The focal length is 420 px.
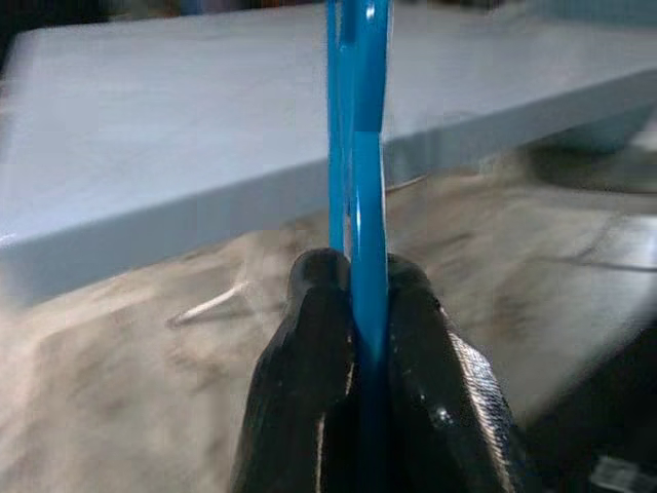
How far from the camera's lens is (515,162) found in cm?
99.1

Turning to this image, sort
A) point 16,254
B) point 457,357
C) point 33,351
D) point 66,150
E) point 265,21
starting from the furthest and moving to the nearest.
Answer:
point 33,351, point 265,21, point 66,150, point 16,254, point 457,357

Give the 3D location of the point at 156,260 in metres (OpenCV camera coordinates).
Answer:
(-0.096, 0.008, 0.228)

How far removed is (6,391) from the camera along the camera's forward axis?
3.097 feet

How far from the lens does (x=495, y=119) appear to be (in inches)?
12.55

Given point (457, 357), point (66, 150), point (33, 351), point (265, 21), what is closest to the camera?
point (457, 357)

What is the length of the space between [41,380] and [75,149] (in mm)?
937

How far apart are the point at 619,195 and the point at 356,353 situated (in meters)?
0.984

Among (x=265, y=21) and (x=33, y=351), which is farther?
(x=33, y=351)

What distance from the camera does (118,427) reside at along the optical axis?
0.871m

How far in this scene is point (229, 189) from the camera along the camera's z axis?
0.757 ft

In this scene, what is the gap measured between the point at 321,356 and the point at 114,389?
1.055 m

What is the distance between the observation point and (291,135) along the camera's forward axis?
0.932ft

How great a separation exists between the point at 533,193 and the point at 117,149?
33.66 inches

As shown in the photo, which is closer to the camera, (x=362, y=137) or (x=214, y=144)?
(x=362, y=137)

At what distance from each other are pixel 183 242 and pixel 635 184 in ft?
3.236

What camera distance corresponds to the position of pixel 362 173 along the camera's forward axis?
7.5 cm

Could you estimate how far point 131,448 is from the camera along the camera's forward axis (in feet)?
2.755

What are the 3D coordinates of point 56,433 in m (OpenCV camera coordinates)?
(-0.573, 0.389, 0.862)

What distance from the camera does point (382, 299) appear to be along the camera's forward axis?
0.070 meters

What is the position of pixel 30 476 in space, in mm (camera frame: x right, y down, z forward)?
(-581, 441, 801)

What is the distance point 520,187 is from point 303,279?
3.183 feet

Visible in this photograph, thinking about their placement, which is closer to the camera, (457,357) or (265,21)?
(457,357)
